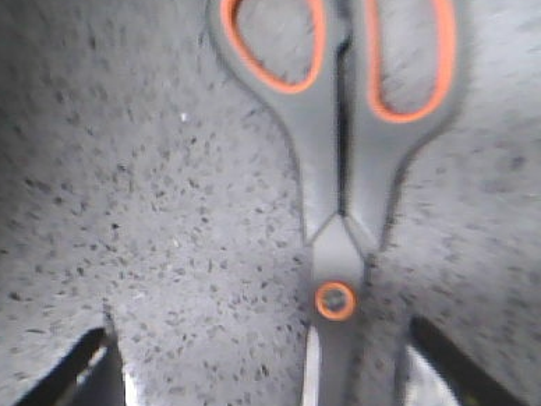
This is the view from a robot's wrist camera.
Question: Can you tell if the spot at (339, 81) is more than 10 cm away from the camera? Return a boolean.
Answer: true

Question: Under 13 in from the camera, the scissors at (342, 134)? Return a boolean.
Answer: true

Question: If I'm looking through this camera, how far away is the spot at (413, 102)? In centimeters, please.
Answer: Looks like 21.4 cm.

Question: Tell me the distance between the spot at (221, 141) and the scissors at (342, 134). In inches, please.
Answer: My estimate is 1.5 in.

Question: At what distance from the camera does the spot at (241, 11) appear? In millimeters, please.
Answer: I'd say 223 mm.

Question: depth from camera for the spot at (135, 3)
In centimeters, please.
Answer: Approximately 22.6 cm.

